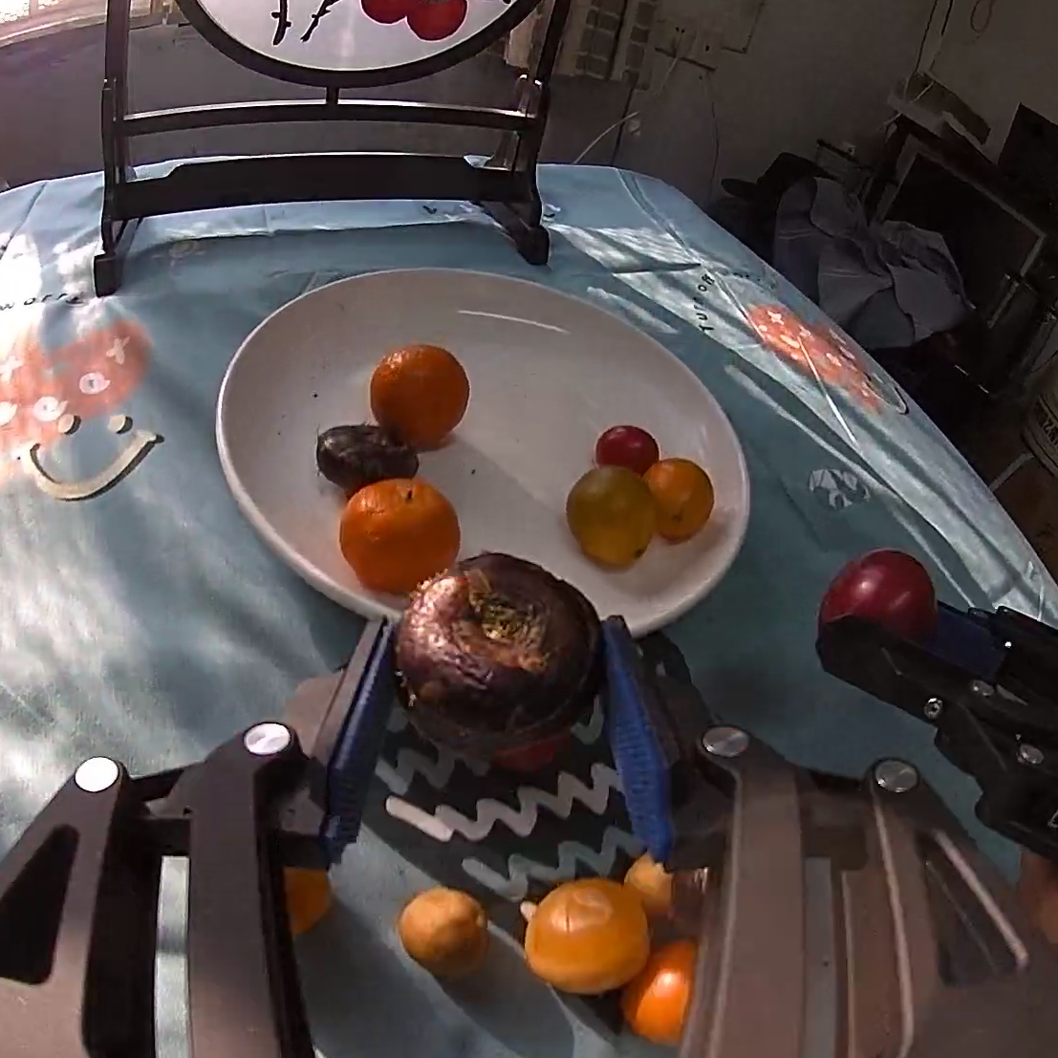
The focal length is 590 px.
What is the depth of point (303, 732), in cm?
8.3
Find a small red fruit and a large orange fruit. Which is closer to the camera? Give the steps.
Small red fruit: at (624, 444), depth: about 27.9 cm
Large orange fruit: at (400, 534), depth: about 20.5 cm
Compare the depths: 20.5 < 27.9
Closer: large orange fruit
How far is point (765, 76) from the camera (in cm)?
105.7
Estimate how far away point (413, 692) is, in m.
0.104
